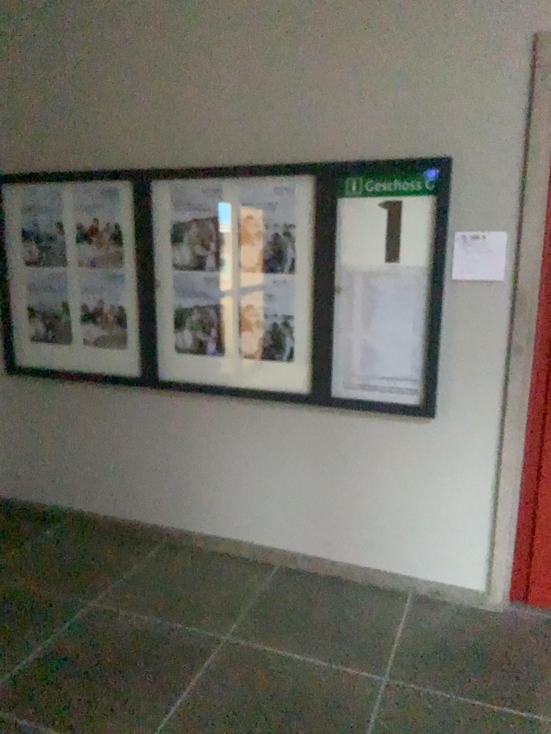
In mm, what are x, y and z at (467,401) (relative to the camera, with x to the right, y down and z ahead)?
(864, 190, 2762)

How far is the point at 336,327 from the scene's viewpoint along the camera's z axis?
2898 mm

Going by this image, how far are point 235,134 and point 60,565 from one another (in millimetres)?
2322

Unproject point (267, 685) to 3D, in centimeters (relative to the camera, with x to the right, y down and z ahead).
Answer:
(-3, 123, 233)

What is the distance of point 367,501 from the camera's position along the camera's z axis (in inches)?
119

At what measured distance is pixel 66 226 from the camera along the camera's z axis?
338 centimetres

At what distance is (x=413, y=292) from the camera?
9.09 feet

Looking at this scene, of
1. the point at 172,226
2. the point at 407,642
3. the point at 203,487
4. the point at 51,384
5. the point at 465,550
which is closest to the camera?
the point at 407,642

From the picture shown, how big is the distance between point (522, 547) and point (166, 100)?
2710mm

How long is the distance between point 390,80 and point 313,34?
413 millimetres

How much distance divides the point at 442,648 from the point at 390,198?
1924 millimetres

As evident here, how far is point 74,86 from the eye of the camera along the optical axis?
3203mm

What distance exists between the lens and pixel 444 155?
262 cm

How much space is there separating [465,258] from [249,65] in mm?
1324

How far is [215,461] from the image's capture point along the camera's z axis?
3.30 meters

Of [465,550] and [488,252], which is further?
[465,550]

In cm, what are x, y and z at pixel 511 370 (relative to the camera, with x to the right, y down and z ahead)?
(102, 5, 267)

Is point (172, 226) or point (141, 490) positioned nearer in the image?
point (172, 226)

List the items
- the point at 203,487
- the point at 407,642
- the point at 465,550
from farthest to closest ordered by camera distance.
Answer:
the point at 203,487
the point at 465,550
the point at 407,642

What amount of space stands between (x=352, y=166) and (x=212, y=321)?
102cm

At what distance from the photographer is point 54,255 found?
344cm

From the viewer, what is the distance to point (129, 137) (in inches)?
124

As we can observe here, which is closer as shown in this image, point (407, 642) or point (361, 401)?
point (407, 642)
